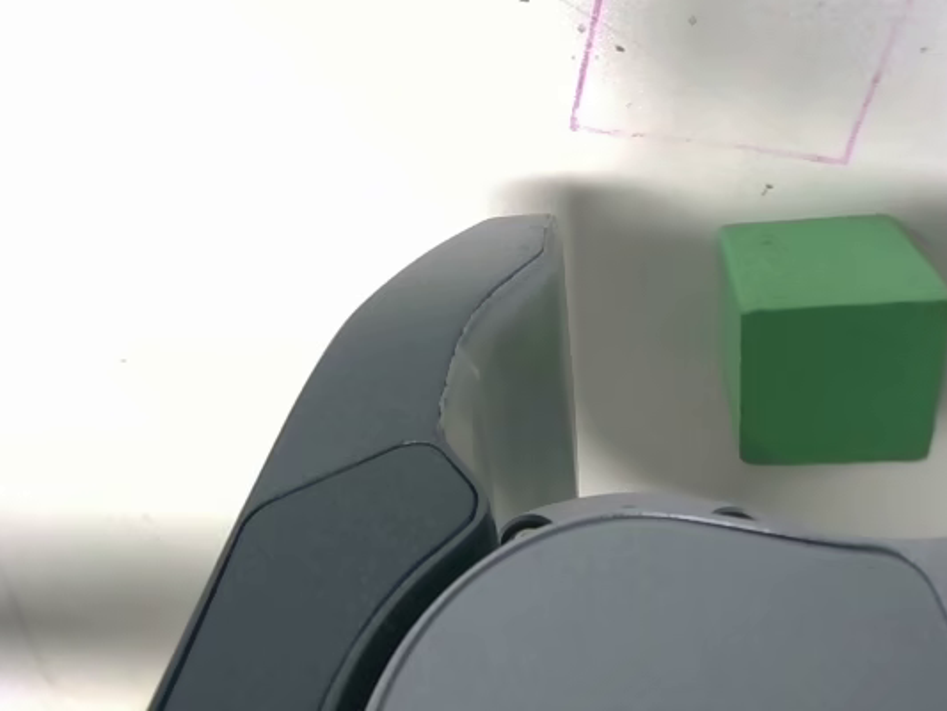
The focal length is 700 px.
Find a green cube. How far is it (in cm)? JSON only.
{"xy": [835, 311], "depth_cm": 13.1}
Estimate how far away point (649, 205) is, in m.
0.167
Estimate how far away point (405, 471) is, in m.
0.073
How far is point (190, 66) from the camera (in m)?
0.161
